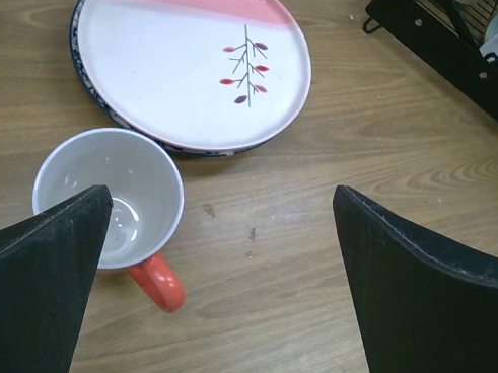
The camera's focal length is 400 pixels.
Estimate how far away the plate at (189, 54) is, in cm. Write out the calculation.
Physical size ≈ 21.1 cm
Opposite edges: (79, 0), (300, 108)
Apparent size = √((300 - 79)² + (108 - 0)²) = 246 px
Depth = focal length · physical size / apparent size = 400 · 21.1 / 246 = 34.3 cm
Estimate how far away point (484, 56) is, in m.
0.438
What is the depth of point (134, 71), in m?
0.324
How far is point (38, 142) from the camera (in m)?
0.320
